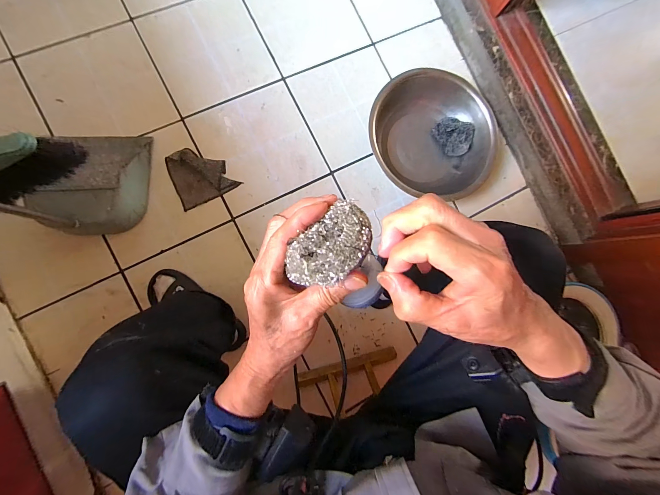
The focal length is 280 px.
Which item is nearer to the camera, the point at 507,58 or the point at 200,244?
the point at 200,244

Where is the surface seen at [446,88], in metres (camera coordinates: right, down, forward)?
(0.322, -0.441, 0.785)

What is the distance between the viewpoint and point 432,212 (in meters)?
0.184

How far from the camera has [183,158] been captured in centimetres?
74.5

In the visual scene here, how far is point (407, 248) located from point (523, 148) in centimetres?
92.7

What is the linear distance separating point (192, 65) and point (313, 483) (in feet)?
3.146

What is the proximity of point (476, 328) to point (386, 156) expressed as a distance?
70.6 centimetres

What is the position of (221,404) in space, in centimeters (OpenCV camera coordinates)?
(-9.5, 13.8, 25.0)

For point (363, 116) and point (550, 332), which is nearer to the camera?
point (550, 332)

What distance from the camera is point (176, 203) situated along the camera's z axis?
0.749 meters

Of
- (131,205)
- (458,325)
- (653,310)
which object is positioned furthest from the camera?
(653,310)

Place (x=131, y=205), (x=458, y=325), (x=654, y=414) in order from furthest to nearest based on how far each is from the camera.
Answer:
(x=131, y=205), (x=654, y=414), (x=458, y=325)

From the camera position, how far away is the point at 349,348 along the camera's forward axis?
31.25 inches

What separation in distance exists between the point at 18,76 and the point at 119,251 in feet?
1.648

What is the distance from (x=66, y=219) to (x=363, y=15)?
3.136 feet

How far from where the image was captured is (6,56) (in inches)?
28.01

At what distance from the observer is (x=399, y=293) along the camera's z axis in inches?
7.75

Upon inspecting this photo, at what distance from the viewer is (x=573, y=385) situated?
0.224 meters

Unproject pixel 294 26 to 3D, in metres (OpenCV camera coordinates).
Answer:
(-0.102, -0.639, 0.822)

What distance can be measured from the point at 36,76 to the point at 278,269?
0.983 m

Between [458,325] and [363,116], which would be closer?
[458,325]

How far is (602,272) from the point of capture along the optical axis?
87.9 centimetres

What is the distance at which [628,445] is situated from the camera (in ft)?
0.802
